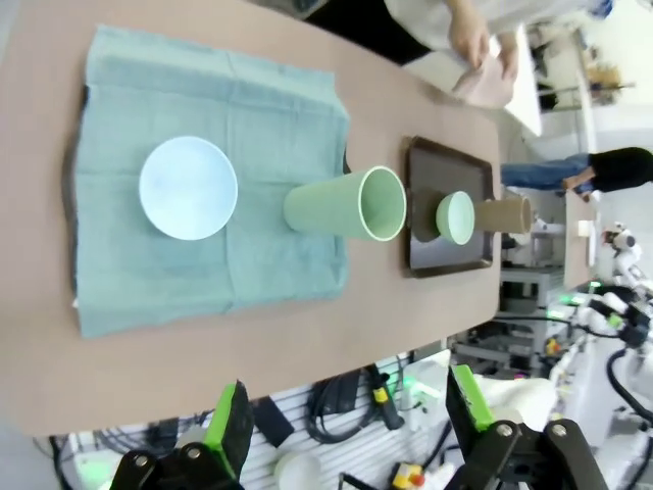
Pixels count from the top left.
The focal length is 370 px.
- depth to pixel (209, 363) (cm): 49.9
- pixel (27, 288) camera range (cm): 31.2
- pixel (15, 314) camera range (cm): 30.2
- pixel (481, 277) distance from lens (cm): 99.9
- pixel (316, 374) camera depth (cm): 66.8
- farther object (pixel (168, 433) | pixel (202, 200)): pixel (168, 433)
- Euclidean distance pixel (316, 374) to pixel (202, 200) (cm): 39.7
